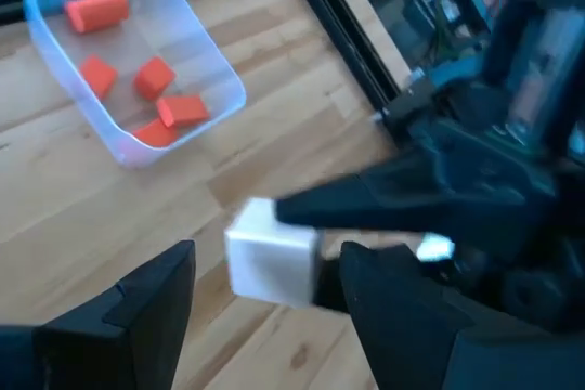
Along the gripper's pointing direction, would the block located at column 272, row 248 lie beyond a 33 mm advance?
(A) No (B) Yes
(A) No
